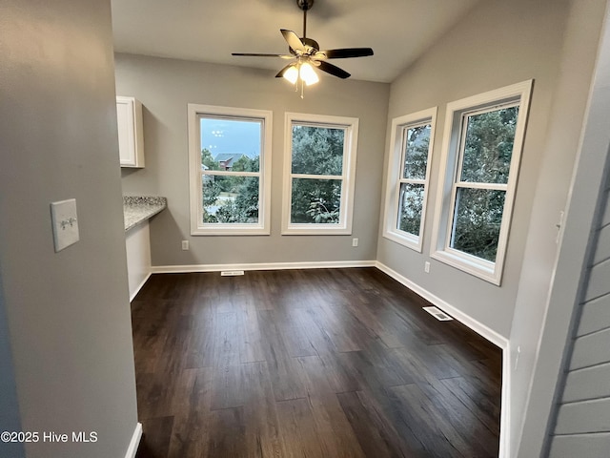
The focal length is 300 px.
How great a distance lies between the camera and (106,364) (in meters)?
1.13

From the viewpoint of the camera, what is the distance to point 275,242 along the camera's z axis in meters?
4.29

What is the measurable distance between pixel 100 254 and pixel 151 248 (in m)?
3.13

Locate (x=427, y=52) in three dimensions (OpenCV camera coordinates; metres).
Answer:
(1.39, -2.00, 3.40)

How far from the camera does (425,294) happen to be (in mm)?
3459

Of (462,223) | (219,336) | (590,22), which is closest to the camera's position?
(590,22)

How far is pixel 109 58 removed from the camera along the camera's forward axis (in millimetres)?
1112

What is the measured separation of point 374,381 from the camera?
79.2 inches

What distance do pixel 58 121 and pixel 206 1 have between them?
2.62 m

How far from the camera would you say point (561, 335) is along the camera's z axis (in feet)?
2.91

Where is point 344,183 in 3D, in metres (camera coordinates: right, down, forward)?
(0.58, -0.67, 4.41)

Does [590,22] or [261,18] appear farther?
[261,18]

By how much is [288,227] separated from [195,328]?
2.06 m

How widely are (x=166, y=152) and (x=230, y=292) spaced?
75.8 inches

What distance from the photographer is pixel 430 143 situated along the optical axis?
11.1 feet

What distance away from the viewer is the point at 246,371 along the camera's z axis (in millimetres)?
2053

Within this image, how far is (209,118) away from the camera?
153 inches

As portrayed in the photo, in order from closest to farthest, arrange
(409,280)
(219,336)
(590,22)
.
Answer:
(590,22), (219,336), (409,280)

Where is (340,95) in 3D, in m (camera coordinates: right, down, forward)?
(0.49, -1.81, 4.08)

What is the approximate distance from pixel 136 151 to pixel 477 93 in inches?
142

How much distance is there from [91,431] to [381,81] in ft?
14.8

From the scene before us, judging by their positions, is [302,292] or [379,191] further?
[379,191]

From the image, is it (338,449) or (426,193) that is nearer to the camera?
(338,449)
